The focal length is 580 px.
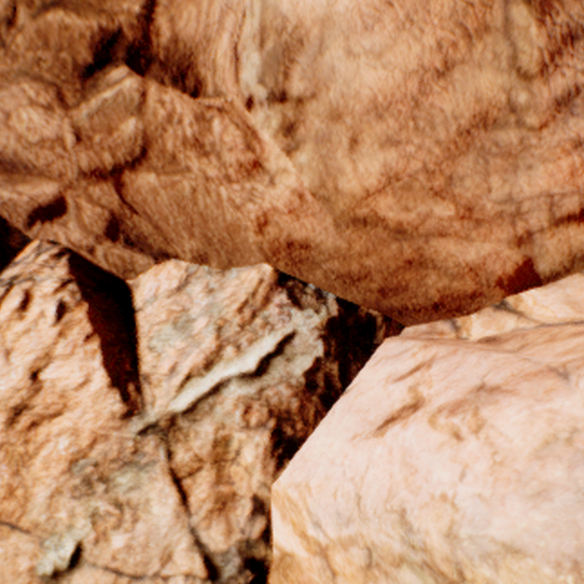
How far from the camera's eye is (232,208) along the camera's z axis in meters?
7.93

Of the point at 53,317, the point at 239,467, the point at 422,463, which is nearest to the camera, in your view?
the point at 422,463

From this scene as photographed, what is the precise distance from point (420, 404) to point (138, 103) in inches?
196

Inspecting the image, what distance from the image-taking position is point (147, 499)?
689 cm

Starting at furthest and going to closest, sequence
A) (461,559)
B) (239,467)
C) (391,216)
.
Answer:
(391,216) > (239,467) > (461,559)

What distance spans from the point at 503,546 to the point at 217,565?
3.69m

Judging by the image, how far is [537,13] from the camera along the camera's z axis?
21.6 ft

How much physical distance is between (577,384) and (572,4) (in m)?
4.33

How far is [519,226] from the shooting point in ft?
24.5

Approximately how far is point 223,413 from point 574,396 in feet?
13.4

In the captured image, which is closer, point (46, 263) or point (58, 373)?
point (58, 373)

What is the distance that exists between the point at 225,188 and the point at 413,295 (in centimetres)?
295

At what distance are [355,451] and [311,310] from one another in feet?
7.70

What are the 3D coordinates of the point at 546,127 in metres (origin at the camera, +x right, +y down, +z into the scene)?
(3.02, -1.90, 6.86)

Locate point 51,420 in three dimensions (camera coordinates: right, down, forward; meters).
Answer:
(-2.87, 1.60, 7.22)

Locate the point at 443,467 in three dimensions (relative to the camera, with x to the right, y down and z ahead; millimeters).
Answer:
(1539, 1776, 5518)

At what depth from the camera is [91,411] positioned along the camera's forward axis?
7276mm

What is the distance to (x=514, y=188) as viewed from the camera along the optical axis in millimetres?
7250

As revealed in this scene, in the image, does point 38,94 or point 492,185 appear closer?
point 492,185

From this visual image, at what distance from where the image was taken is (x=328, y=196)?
749 centimetres

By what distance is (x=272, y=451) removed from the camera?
7.09 meters

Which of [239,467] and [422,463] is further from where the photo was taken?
[239,467]

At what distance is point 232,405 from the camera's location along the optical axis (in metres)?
7.21
